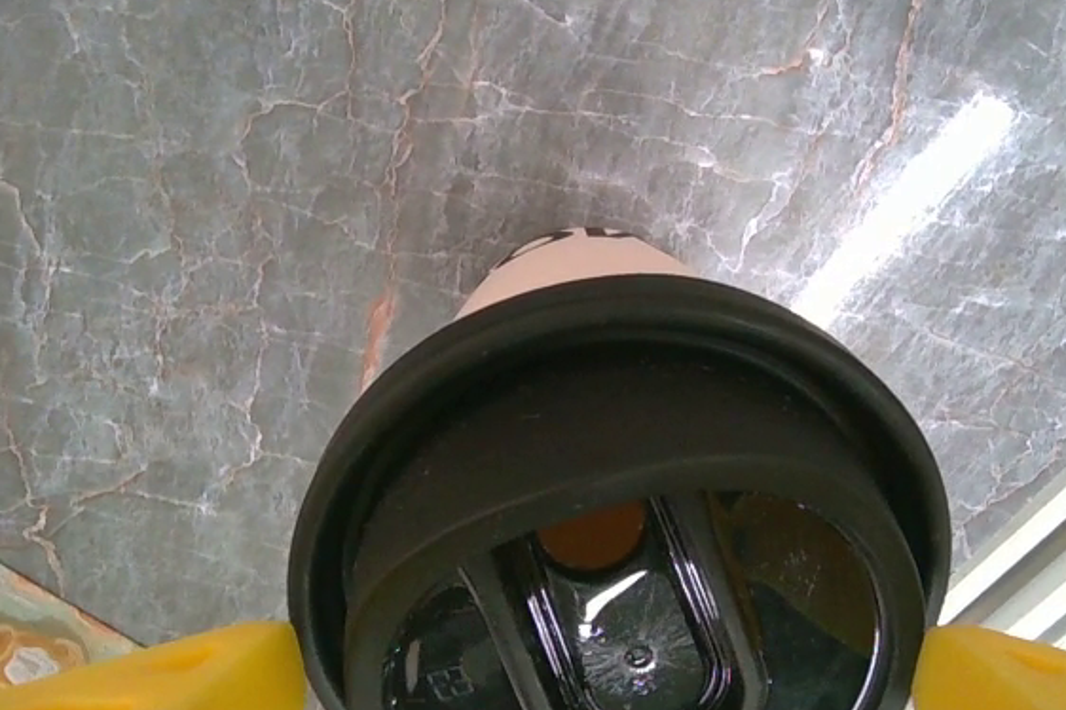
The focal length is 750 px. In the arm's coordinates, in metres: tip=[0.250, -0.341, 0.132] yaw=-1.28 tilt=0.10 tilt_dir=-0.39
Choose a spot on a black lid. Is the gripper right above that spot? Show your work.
Black lid: at (399, 492)
Spot straight below the gripper: (607, 655)
Gap right in the picture ~ -0.023 m
Gap up in the picture ~ 0.024 m
Picture right, in the arm's axes = (cos(yaw), sin(yaw)) = (cos(-1.28), sin(-1.28)) = (0.287, -0.958)
Picture up, in the arm's axes = (-sin(yaw), cos(yaw)) = (0.958, 0.287)
Move = gap right * picture right + gap up * picture up = -0.023 * (0.287, -0.958) + 0.024 * (0.958, 0.287) = (0.016, 0.029) m
Goal = tip + move = (0.250, -0.341) + (0.016, 0.029) = (0.266, -0.312) m
Length of the move = sqrt(0.016**2 + 0.029**2) = 0.033 m
Lined up (within 0.02 m)? 0.033 >= 0.02, so no
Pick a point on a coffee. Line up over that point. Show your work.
Coffee: at (617, 492)
Spot straight below the gripper: (607, 655)
Gap right in the picture ~ 0.001 m
Gap up in the picture ~ 0.029 m
Picture right, in the arm's axes = (cos(yaw), sin(yaw)) = (cos(-1.28), sin(-1.28)) = (0.287, -0.958)
Picture up, in the arm's axes = (-sin(yaw), cos(yaw)) = (0.958, 0.287)
Move = gap right * picture right + gap up * picture up = 0.001 * (0.287, -0.958) + 0.029 * (0.958, 0.287) = (0.028, 0.007) m
Goal = tip + move = (0.250, -0.341) + (0.028, 0.007) = (0.278, -0.334) m
Length of the move = sqrt(0.028**2 + 0.007**2) = 0.029 m
Already lined up (within 0.02 m)? 0.029 >= 0.02, so no
